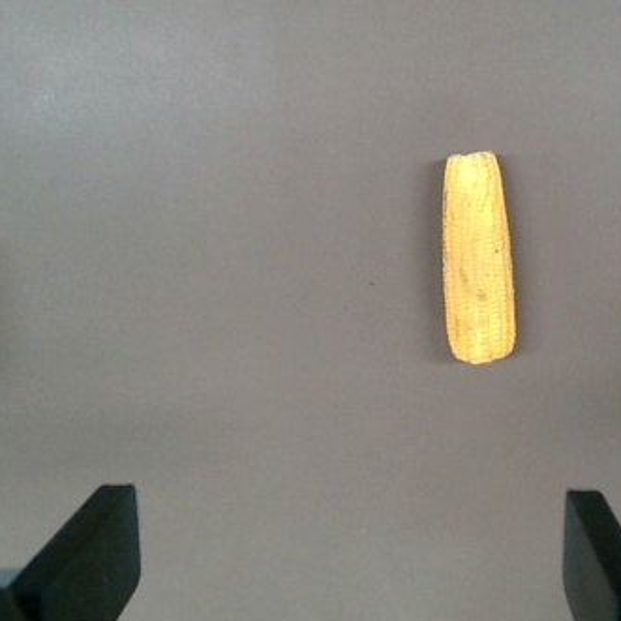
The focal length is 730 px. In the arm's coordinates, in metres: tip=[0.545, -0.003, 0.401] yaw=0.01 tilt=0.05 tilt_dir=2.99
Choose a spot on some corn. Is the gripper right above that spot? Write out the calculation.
Corn: pixel (479, 269)
Where the gripper would land: (412, 263)
Gap right in the image: about 0.049 m
Gap up in the image: about 0.002 m
Image right, in the arm's axes = (cos(yaw), sin(yaw)) = (cos(0.01), sin(0.01)) = (1.000, 0.010)
Image up, in the arm's axes = (-sin(yaw), cos(yaw)) = (-0.010, 1.000)
Move = gap right * image right + gap up * image up = 0.049 * (1.000, 0.010) + 0.002 * (-0.010, 1.000) = (0.049, 0.002) m
Goal = tip + move = (0.545, -0.003) + (0.049, 0.002) = (0.594, -0.001) m
Distance to move = sqrt(0.049^2 + 0.002^2) = 0.049 m
Lined up (within 0.02 m)? 0.049 >= 0.02, so no
